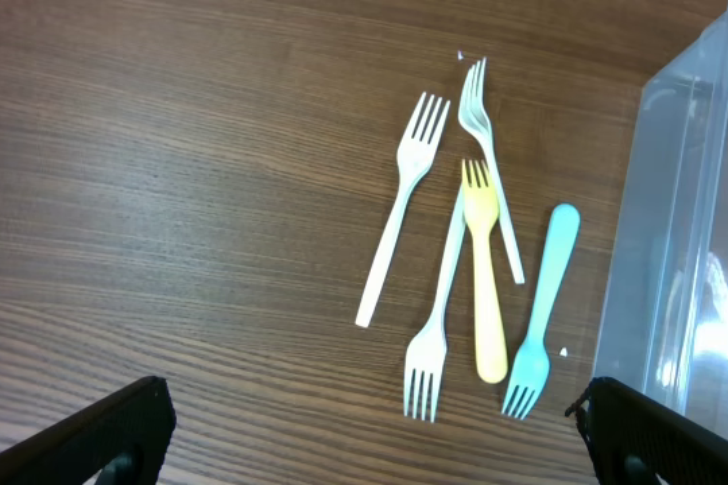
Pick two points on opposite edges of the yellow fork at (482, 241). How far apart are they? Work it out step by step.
Physical size ≈ 15.6 cm
Opposite edges: (478, 162), (491, 383)
Apparent size = √((491 − 478)² + (383 − 162)²) = 221 px
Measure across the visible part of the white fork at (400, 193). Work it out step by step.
Physical size ≈ 17.1 cm
Opposite edges: (355, 318), (435, 99)
Apparent size = √((435 − 355)² + (318 − 99)²) = 233 px
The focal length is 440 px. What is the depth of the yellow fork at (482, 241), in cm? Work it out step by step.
Distance = focal length × physical size / apparent size = 440 × 15.6 / 221 = 31.1 cm
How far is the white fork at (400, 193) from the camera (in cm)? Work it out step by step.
Distance = focal length × physical size / apparent size = 440 × 17.1 / 233 = 32.3 cm
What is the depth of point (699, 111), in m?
0.27
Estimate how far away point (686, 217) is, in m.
0.26
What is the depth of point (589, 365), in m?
0.31
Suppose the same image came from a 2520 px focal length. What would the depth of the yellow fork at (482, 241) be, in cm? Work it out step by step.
Distance = focal length × physical size / apparent size = 2520 × 15.6 / 221 = 177.9 cm
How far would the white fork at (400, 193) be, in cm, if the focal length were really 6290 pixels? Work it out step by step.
Distance = focal length × physical size / apparent size = 6290 × 17.1 / 233 = 461.6 cm
